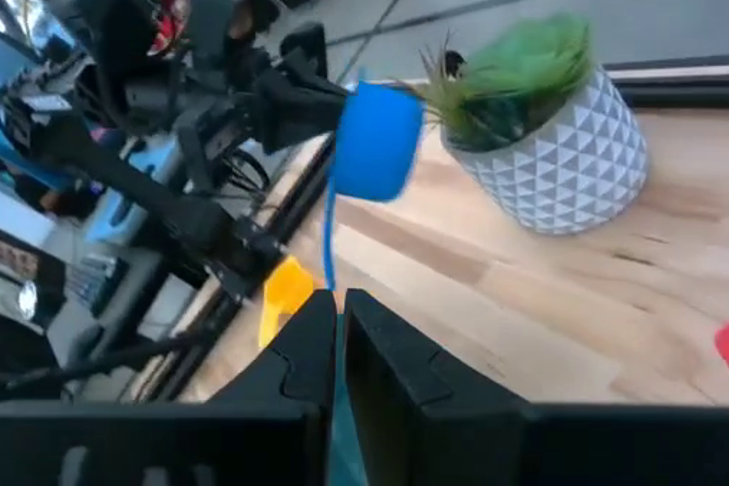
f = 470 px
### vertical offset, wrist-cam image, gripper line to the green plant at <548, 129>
Up 7 mm.

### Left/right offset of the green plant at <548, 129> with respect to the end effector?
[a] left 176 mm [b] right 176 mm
[b] right 176 mm

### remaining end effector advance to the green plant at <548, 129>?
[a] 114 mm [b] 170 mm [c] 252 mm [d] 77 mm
[c] 252 mm

